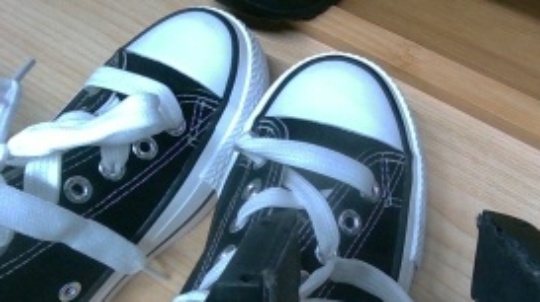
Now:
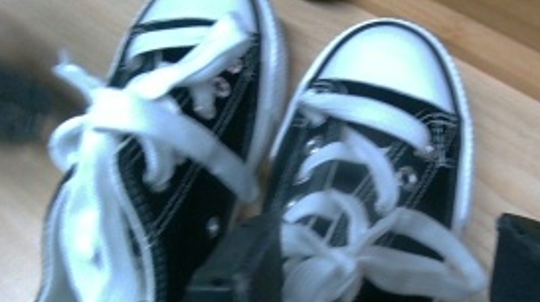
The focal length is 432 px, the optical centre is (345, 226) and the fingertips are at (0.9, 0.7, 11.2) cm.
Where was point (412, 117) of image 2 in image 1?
[357, 158]
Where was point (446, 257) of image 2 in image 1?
out of view
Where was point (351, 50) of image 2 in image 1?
[297, 86]
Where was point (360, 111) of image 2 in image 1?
[300, 154]
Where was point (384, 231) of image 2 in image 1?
[323, 281]
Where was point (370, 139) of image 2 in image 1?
[311, 182]
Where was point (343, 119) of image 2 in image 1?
[282, 162]
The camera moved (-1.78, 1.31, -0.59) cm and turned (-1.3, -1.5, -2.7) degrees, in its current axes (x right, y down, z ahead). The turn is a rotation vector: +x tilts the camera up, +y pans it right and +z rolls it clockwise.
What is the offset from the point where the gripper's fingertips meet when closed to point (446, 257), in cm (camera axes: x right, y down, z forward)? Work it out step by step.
Match in image 1: out of view, so can't triangulate
Depth ≈ 15.5 cm
Right of the camera = (x − centre x) × depth / focal length = (446 − 345) × 15.5 / 432 = 3.6 cm
Down from the camera = (y − centre y) × depth / focal length = (257 − 226) × 15.5 / 432 = 1.1 cm
Offset = (right, down, depth) − fingertips = (3.6, 1.1, 15.5) − (0.9, 0.7, 11.2) = (2.7, 0.4, 4.3) cm
Between the fingers? no
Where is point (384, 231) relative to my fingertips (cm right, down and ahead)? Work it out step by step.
Match in image 1: (323, 281)
Lens distortion: small
Corrected for the turn = (323, 281) rotated by (1.3, 1.5, 2.7) degrees = (332, 270)
Shift in x = 332 − 384 = -52 px
Pixels from centre = 332 − 345 = -13 px
Depth = (focal length × move right − pixels from centre × move ahead) / shift = (432 × (-1.78) − (-13) × (-0.59)) / (-52) = (-768.96 − 7.67) / (-52) = -776.63 / (-52) = 14.9 cm
Right of the camera = (x − centre x) × depth / focal length = (384 − 345) × 14.9 / 432 = 1.3 cm
Down from the camera = (y − centre y) × depth / focal length = (231 − 226) × 14.9 / 432 = 0.2 cm
Offset = (right, down, depth) − fingertips = (1.3, 0.2, 14.9) − (0.9, 0.7, 11.2) = (0.4, -0.5, 3.7) cm
Between the fingers? no
